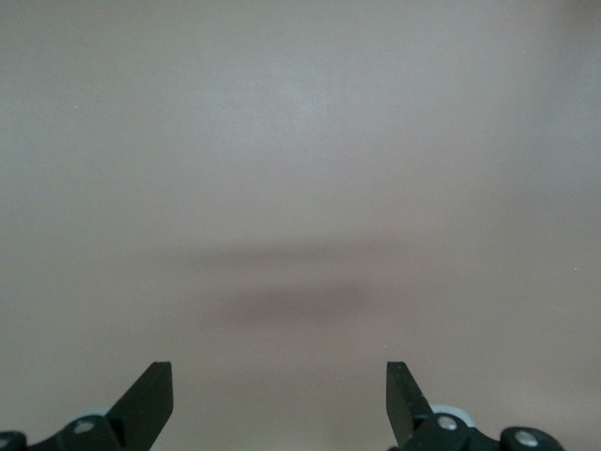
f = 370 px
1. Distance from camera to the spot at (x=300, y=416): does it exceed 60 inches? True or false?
false
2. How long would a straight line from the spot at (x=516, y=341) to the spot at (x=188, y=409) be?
Roughly 23.3 inches in a straight line.
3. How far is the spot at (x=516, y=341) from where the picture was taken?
The camera is 24.9 inches from the spot at (x=516, y=341).
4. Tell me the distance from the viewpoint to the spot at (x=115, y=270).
It's roughly 23.1 inches from the lens.
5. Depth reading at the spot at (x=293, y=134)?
Around 21.7 inches.
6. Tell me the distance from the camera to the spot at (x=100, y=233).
22.6 inches.
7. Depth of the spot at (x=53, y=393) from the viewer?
Approximately 24.8 inches.
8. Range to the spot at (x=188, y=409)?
Approximately 25.3 inches.
